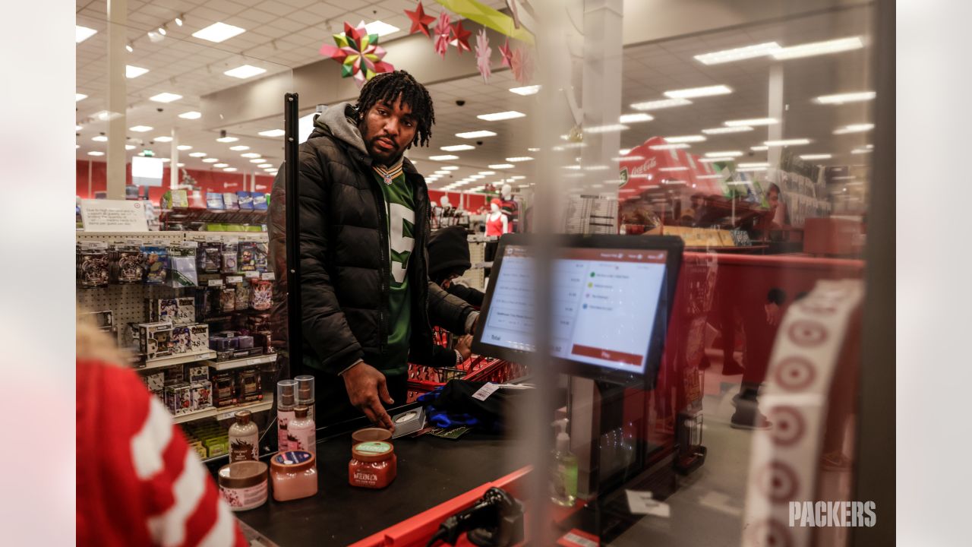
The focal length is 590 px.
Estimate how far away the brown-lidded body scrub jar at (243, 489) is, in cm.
95.5
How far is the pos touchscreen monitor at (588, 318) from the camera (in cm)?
68.8
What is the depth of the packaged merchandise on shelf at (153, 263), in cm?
333.8
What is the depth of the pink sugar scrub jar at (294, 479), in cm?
99.2
